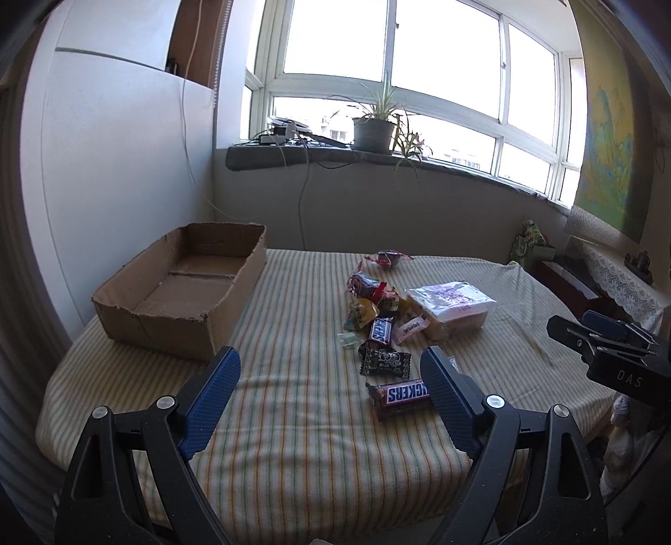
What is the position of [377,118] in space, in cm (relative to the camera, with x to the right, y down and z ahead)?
(14.9, -51.2, 70.2)

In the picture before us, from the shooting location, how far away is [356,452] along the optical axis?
6.56 inches

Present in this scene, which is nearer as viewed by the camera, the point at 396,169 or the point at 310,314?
the point at 310,314

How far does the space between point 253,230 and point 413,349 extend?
311 millimetres

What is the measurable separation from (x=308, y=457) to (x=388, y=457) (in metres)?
0.062

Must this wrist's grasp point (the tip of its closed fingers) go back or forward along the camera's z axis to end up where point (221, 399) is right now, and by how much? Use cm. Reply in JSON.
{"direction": "back", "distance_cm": 4.6}

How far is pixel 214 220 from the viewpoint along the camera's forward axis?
0.791m

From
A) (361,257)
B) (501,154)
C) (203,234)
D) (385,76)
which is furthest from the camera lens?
(501,154)

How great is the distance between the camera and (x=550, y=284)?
2.444ft

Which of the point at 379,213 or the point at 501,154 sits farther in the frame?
the point at 501,154

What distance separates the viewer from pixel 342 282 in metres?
0.402

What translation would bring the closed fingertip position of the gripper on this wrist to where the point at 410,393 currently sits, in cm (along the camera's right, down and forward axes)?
(6.8, 6.3, 6.6)

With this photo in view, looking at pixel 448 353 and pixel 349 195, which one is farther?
pixel 349 195

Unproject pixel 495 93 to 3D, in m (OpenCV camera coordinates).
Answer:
(1.185, -1.330, 1.204)

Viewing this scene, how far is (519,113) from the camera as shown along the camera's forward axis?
4.082ft

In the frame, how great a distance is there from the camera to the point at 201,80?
53.5 cm

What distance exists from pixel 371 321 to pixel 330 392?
0.107 meters

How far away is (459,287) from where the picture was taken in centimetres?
33.3

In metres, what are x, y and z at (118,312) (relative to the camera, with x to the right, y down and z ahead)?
(-0.212, 0.035, 0.193)

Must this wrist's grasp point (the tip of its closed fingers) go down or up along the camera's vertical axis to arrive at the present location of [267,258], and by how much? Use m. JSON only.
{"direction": "up", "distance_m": 0.069}

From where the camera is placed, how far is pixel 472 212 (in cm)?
83.4

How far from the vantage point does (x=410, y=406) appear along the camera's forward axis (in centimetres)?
19.4

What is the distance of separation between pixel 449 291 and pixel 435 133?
151.9cm

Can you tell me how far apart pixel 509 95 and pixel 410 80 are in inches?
31.99

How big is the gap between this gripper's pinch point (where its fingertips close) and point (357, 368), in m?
0.136

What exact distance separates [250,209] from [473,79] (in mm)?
1729

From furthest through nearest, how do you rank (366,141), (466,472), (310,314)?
(366,141) > (310,314) > (466,472)
